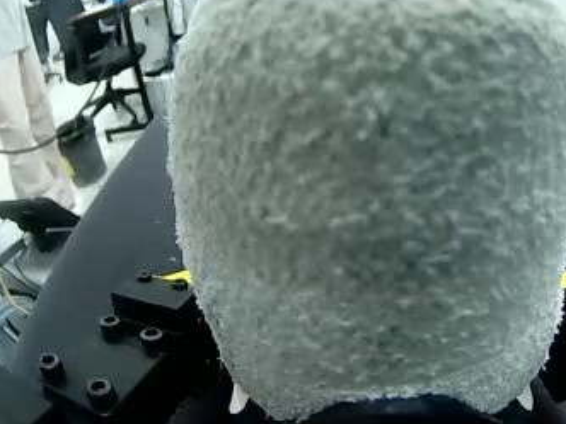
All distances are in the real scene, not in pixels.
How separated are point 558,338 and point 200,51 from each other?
0.305 feet

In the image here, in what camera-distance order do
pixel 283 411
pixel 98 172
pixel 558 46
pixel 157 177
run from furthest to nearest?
pixel 98 172 → pixel 157 177 → pixel 283 411 → pixel 558 46

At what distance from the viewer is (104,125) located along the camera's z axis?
2164 millimetres

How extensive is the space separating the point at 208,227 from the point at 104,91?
252.0 centimetres

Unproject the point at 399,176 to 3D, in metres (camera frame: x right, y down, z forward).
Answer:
(0.013, -0.004, 0.040)

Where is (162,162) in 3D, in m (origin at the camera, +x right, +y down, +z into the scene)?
(-0.082, -0.029, 0.235)

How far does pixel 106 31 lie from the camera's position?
1.978 m

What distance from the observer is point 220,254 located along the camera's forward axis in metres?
0.055

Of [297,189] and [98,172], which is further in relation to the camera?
[98,172]

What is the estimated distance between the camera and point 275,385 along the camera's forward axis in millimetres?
59

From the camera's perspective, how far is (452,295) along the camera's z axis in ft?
0.146

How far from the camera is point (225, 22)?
4.2 centimetres

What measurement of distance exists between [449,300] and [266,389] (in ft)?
0.121

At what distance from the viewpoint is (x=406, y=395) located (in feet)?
0.164

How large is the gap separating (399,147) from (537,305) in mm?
37

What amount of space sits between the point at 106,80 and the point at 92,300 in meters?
2.369

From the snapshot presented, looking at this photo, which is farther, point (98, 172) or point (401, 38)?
point (98, 172)

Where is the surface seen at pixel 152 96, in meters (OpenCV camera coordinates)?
(-0.758, -0.592, 1.863)

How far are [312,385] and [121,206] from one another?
0.601ft

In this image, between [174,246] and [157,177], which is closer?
[174,246]

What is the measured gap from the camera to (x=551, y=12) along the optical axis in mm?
33

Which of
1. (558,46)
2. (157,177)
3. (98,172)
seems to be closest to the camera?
(558,46)

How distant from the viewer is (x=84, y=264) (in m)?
0.171
